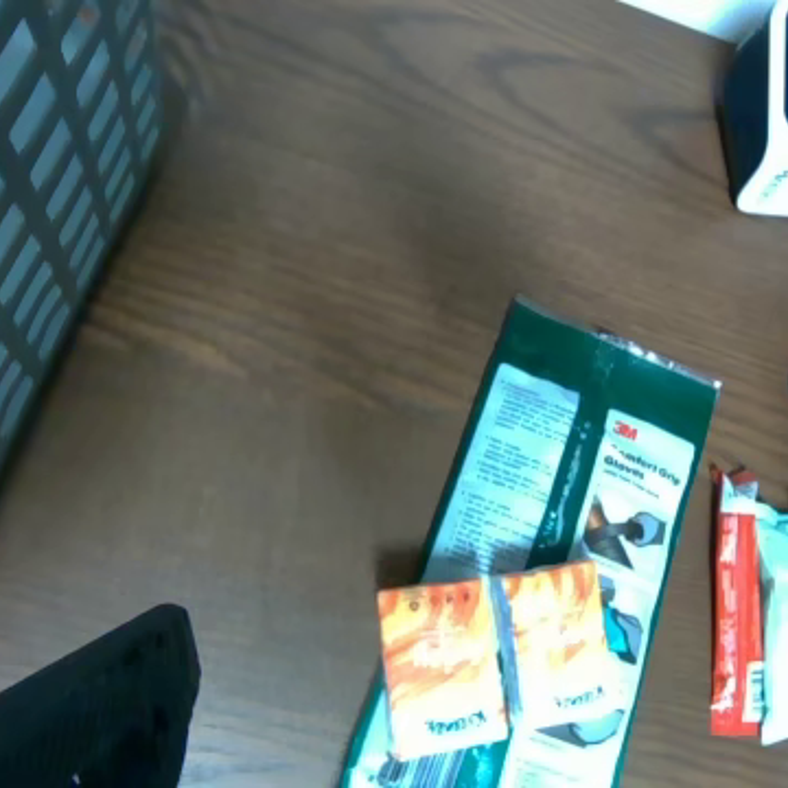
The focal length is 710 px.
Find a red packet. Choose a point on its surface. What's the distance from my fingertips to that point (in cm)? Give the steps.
Where the fingertips would meet: pixel (496, 647), depth ≈ 9.5 cm
Red packet: pixel (738, 681), depth ≈ 39.6 cm
Ahead = object depth - fingertip depth = 39.6 - 9.5 = 30.1 cm
Right of the fingertips ≈ 13.2 cm
Down from the fingertips ≈ 12.6 cm
Distance = sqrt(ahead^2 + right^2 + down^2) = sqrt(30.1^2 + 13.2^2 + 12.6^2) = 35.2 cm
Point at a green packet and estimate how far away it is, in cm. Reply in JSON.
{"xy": [572, 473], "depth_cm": 40.6}
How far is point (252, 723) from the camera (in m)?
0.34
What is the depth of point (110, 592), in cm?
33.8
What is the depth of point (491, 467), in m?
0.40
